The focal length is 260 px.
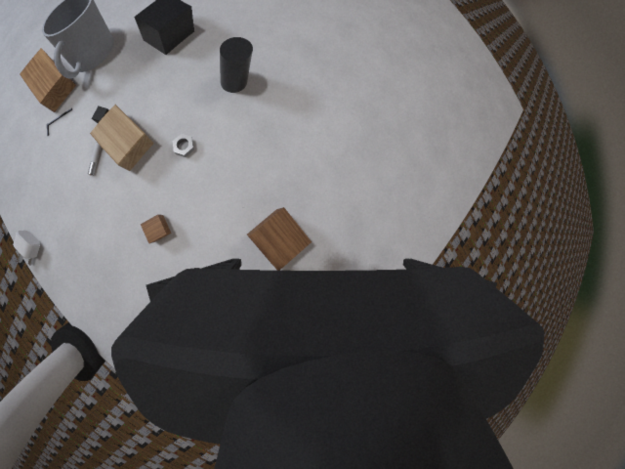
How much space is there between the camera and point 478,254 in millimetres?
1445

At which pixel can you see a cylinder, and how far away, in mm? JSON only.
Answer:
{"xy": [234, 63], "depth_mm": 236}

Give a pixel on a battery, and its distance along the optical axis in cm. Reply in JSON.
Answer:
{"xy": [94, 159], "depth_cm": 24.3}

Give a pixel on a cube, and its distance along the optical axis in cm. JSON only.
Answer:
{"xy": [279, 237], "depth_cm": 28.6}

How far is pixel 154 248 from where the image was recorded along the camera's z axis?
0.944 feet

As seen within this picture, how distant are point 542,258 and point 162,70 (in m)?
3.023

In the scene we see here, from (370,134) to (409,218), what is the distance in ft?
0.492

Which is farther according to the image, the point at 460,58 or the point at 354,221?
the point at 460,58

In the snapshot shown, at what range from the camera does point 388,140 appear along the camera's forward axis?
0.382 meters

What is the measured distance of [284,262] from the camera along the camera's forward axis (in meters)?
0.289

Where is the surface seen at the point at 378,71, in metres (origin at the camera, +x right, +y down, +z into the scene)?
(0.114, -0.282, 0.373)

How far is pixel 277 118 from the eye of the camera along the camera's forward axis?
1.075ft

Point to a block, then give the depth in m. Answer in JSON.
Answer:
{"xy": [155, 229], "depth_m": 0.265}

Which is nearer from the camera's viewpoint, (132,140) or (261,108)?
(132,140)

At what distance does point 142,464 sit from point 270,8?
2079 mm

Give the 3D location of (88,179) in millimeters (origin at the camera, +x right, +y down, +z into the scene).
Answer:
(-307, -76, 250)

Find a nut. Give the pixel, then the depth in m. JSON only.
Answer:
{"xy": [179, 141], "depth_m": 0.282}

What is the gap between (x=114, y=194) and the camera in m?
0.266

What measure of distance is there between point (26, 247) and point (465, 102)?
0.834 meters

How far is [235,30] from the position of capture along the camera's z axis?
0.297 metres

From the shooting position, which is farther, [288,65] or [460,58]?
[460,58]

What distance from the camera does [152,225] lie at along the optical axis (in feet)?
0.864
